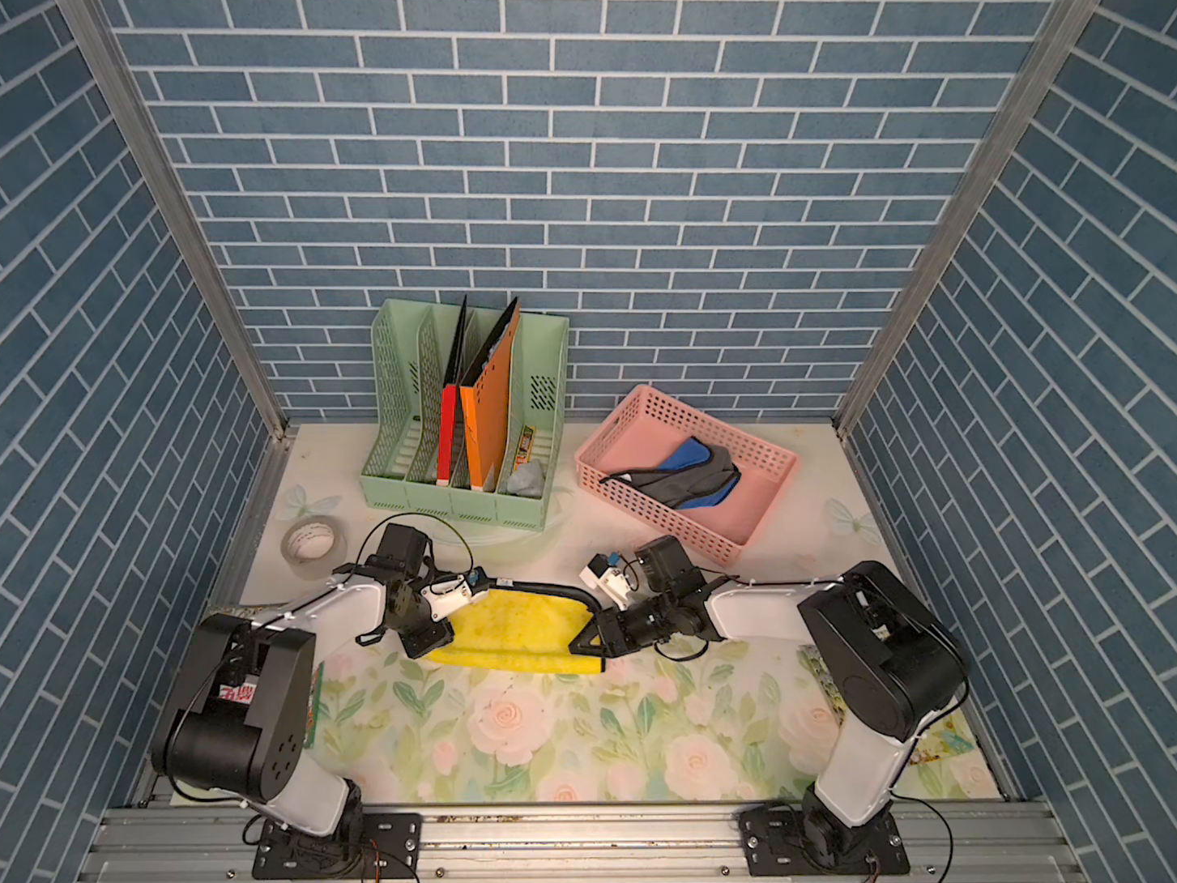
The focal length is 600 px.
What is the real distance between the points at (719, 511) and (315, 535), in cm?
71.8
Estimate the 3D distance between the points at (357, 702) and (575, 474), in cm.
52.3
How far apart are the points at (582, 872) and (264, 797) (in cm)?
46.6
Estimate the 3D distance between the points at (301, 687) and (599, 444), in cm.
75.2
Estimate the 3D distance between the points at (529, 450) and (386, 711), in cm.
53.4
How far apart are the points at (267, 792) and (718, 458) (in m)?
0.896
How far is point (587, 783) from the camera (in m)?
0.802
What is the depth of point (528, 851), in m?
0.753
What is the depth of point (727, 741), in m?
0.837
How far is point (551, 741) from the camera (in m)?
0.835
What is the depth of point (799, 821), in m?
0.760
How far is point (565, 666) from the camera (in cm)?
89.4
